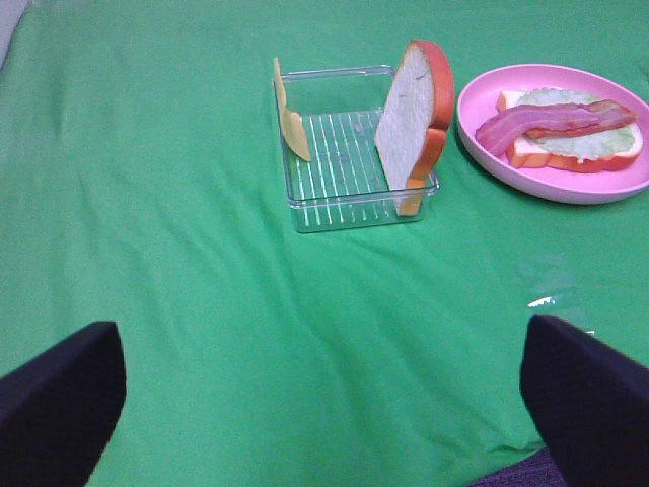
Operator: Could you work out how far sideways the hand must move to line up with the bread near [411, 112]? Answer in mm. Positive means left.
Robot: -83
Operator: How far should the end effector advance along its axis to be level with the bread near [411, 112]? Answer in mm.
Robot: 344
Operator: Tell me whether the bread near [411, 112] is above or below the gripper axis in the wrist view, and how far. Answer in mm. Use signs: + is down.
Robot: -6
